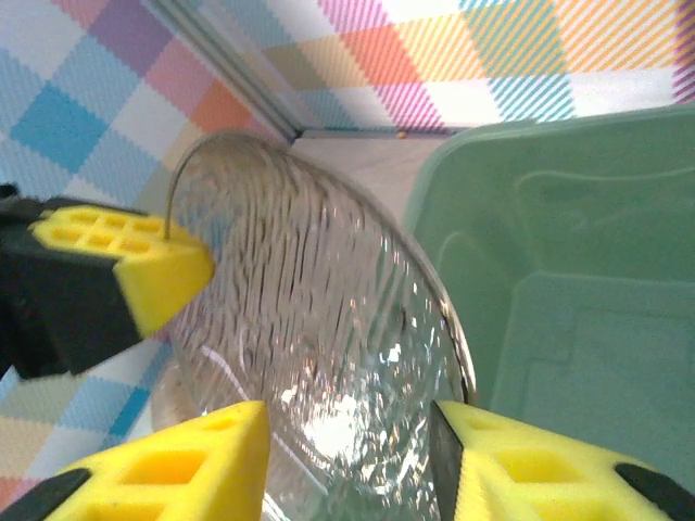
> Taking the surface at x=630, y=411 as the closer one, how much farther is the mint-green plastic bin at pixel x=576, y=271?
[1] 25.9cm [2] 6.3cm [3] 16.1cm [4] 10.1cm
[2]
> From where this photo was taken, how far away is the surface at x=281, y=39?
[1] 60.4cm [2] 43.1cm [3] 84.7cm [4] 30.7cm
[1]
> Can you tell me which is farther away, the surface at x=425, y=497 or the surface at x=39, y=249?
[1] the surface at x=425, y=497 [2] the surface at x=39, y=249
[2]
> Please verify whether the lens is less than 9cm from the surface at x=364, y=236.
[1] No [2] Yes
[1]
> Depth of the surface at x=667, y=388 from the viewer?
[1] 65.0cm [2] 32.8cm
[2]
